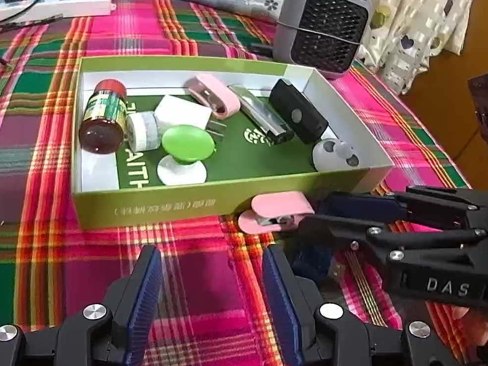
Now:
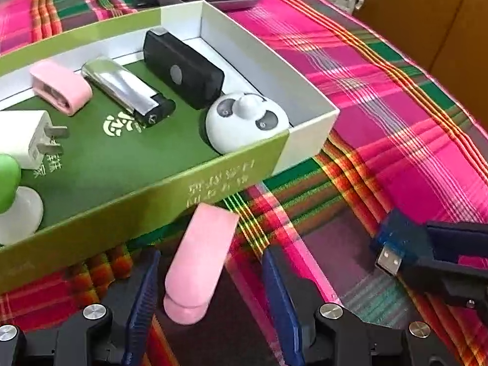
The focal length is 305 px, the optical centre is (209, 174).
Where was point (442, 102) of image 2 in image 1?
[457, 181]
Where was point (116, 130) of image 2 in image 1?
[254, 140]
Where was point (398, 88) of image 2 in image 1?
[428, 165]
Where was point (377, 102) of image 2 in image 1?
[412, 170]
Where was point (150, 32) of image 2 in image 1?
[281, 80]
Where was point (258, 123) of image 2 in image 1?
[348, 160]
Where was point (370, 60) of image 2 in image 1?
[412, 140]
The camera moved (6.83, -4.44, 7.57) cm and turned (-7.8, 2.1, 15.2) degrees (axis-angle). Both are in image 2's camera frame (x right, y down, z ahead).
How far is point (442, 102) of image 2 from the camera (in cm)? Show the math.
Match in image 1: (457, 181)
Lens distortion: too large to triangulate
Depth ~ 22.7 cm
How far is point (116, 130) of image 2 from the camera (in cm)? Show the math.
Match in image 1: (254, 140)
Lens distortion: small
Corrected for the turn = (254, 140) rotated by (7.8, -2.1, -15.2) degrees = (228, 88)
Shift in x = 228 - 116 = 112 px
Pixels from centre = 228 - 209 = 19 px
Depth = (focal length * move right - pixels from centre * move ahead) / shift = (305 * 6.83 - 19 * 7.57) / 112 = (2083.15 - 143.83) / 112 = 1939.32 / 112 = 17.3 cm
